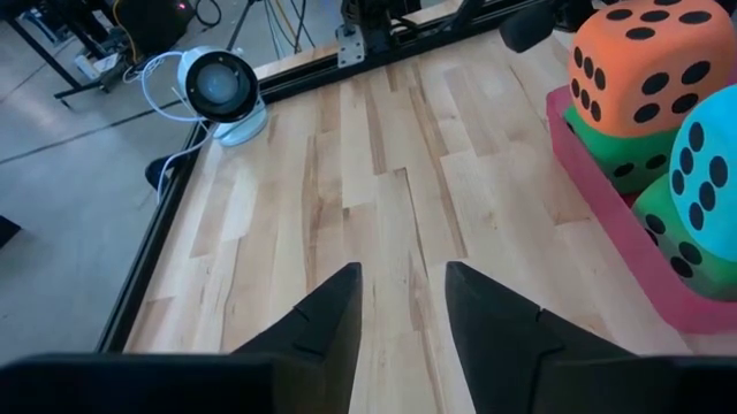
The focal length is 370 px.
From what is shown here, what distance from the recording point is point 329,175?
1.700 ft

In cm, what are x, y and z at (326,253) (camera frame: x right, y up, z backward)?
(-5.2, -5.0, -42.8)

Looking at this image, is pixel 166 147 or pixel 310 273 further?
pixel 166 147

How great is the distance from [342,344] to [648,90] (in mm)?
286

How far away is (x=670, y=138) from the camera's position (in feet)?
0.929

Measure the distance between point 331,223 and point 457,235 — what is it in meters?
0.155

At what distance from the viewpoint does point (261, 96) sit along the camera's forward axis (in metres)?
0.701

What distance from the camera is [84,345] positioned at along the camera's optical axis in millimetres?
1694

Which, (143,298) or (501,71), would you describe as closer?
(143,298)

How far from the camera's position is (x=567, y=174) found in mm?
397

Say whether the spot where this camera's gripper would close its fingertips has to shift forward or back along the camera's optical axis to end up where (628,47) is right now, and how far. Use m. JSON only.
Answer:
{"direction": "forward", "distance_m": 0.136}

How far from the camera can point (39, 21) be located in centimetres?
356.7

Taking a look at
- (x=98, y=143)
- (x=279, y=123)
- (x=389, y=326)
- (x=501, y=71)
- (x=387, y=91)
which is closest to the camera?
(x=389, y=326)

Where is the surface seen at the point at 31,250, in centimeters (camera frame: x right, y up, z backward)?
(-216.3, -25.4, -234.7)

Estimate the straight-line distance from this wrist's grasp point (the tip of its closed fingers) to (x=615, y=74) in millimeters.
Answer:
239

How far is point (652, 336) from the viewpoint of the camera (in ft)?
0.911

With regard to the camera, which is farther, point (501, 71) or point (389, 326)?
point (501, 71)

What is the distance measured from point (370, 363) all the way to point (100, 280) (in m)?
2.194

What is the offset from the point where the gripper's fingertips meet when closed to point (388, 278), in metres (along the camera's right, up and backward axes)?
(0.007, -0.051, -0.271)

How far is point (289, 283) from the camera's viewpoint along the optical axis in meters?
0.417

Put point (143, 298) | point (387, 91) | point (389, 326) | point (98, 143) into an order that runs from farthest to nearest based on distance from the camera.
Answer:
point (98, 143) → point (387, 91) → point (143, 298) → point (389, 326)

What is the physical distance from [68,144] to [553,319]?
4.268 meters

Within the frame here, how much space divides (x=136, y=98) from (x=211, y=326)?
389.7 centimetres

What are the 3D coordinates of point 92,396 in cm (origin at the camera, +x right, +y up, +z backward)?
(-2.7, -1.8, -3.6)

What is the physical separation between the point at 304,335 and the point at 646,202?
298mm

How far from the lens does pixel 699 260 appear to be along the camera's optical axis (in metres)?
0.234

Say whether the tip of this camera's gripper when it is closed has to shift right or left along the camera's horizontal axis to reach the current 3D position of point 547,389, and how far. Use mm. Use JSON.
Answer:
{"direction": "right", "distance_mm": 17}
